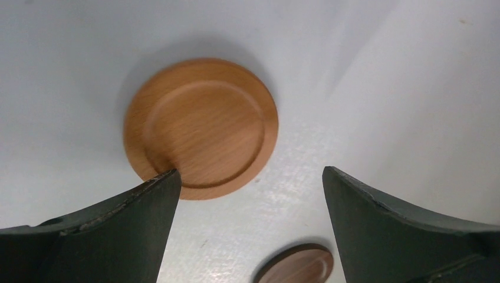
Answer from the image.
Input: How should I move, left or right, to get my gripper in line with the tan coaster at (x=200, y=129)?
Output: left
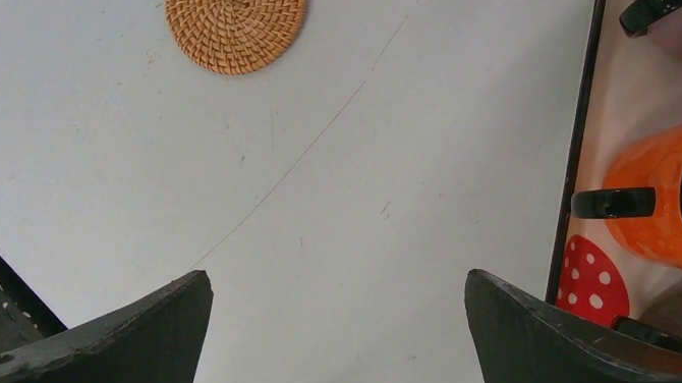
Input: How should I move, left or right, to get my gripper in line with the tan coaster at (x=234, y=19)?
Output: left
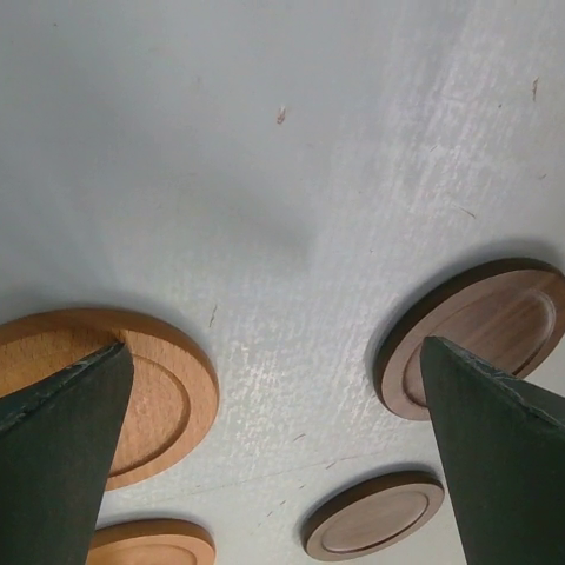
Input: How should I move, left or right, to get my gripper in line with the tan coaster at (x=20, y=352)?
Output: left
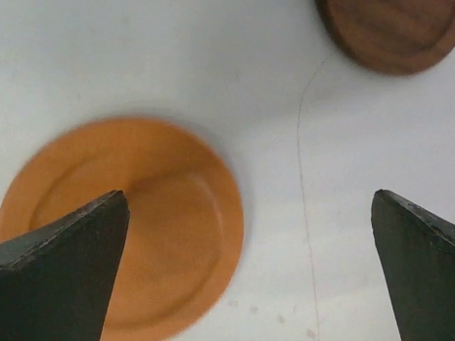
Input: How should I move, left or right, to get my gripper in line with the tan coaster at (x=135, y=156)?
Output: left
